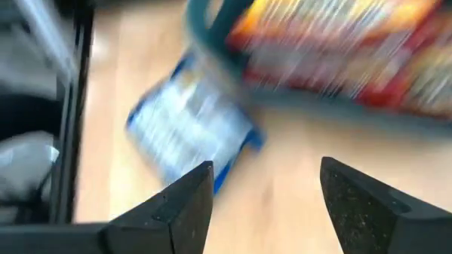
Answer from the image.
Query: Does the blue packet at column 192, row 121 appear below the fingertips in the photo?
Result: Nope
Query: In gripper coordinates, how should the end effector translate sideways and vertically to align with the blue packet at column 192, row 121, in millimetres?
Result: left: 67 / down: 31
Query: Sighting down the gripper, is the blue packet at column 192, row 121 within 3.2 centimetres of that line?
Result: Nope
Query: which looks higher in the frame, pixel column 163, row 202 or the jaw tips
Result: The jaw tips
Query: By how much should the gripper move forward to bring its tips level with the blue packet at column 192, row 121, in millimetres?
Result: 174
